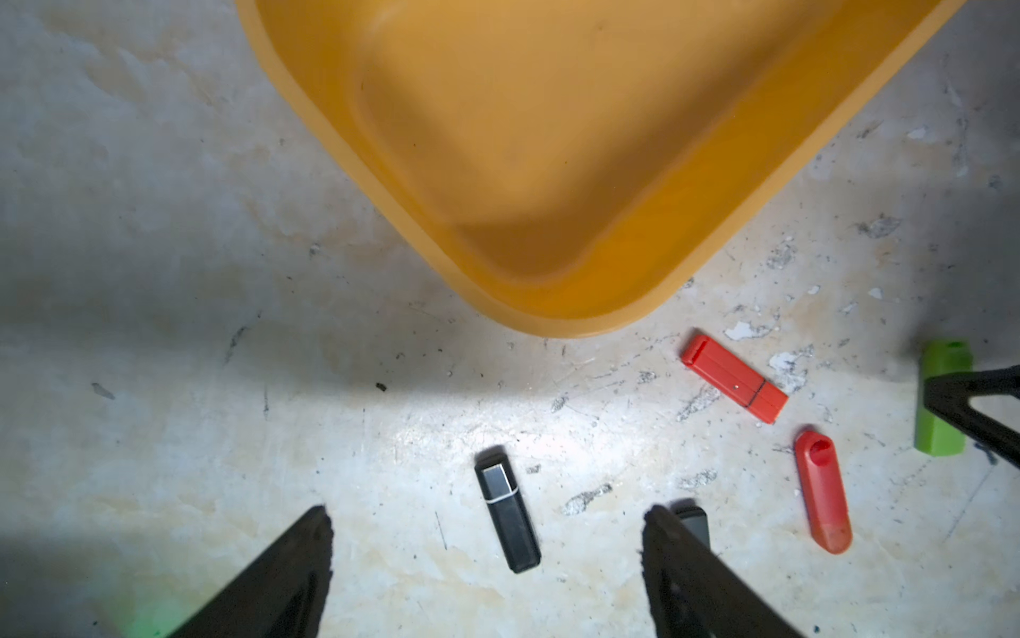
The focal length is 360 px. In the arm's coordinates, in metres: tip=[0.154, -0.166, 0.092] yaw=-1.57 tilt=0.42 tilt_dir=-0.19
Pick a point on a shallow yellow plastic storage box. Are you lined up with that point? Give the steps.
Shallow yellow plastic storage box: at (568, 142)
Going straight down, the gripper lands at: (482, 417)
Offset right in the image ≈ 0.040 m
Offset up in the image ≈ 0.124 m
Image right, in the arm's axes = (cos(yaw), sin(yaw)) = (cos(-1.57), sin(-1.57)) = (0.001, -1.000)
Image up, in the arm's axes = (-sin(yaw), cos(yaw)) = (1.000, 0.001)
Move = offset right × image right + offset up × image up = 0.040 × (0.001, -1.000) + 0.124 × (1.000, 0.001) = (0.124, -0.040) m
Target = tip + move = (0.154, -0.166) + (0.124, -0.040) = (0.278, -0.206) m
Distance to move = √(0.124² + (-0.040)²) = 0.130 m
Lined up (within 0.02 m)? 0.130 ≥ 0.02, so no
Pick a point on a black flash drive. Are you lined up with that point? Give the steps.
Black flash drive: at (501, 495)
Going straight down, the gripper lands at: (482, 417)
Offset right in the image ≈ 0.009 m
Offset up in the image ≈ -0.035 m
Image right, in the arm's axes = (cos(yaw), sin(yaw)) = (cos(-1.57), sin(-1.57)) = (0.001, -1.000)
Image up, in the arm's axes = (-sin(yaw), cos(yaw)) = (1.000, 0.001)
Move = offset right × image right + offset up × image up = 0.009 × (0.001, -1.000) + (-0.035) × (1.000, 0.001) = (-0.035, -0.009) m
Target = tip + move = (0.154, -0.166) + (-0.035, -0.009) = (0.119, -0.175) m
Distance to move = √((-0.035)² + (-0.009)²) = 0.036 m
Lined up (within 0.02 m)? 0.036 ≥ 0.02, so no
